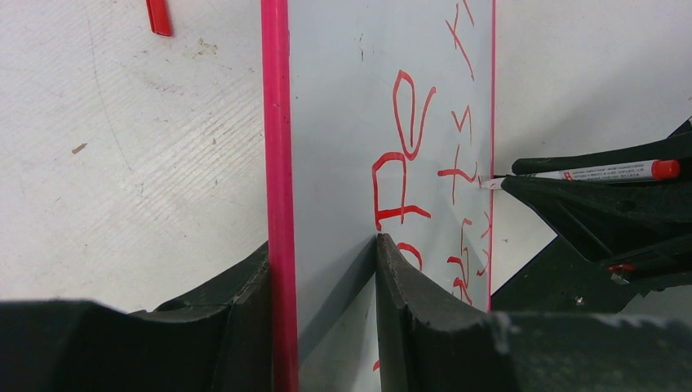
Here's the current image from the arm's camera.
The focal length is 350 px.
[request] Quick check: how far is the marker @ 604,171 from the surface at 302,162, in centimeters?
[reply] 19.7
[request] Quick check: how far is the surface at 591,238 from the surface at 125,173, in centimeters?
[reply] 34.2
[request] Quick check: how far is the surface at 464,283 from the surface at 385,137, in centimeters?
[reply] 16.4
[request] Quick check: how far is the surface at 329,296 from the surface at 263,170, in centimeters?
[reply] 20.3
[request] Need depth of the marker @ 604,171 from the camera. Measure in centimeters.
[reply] 20.9
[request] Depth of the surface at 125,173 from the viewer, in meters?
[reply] 0.280
